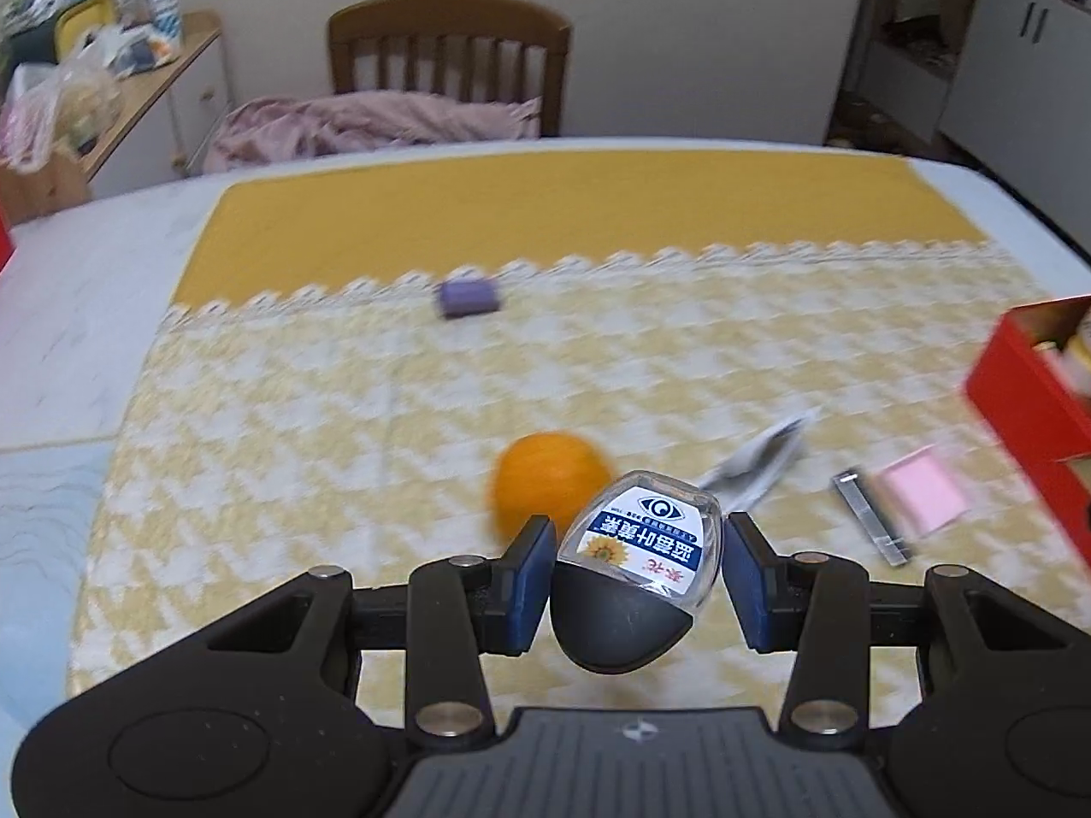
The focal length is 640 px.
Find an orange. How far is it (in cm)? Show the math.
Pixel: (546, 473)
Opposite edges: (498, 533), (582, 439)
Apparent span = sqrt((582 - 498)^2 + (533 - 439)^2) = 126 px
True span: about 5.2 cm
Depth = focal length * true span / apparent span = 640 * 5.2 / 126 = 26.4 cm
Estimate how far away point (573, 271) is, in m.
0.419
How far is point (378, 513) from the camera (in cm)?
27.6
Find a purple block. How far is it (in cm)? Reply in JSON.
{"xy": [461, 296], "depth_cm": 36.9}
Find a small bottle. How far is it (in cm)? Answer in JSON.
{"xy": [636, 565], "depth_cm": 14.1}
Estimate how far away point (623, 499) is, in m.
0.157
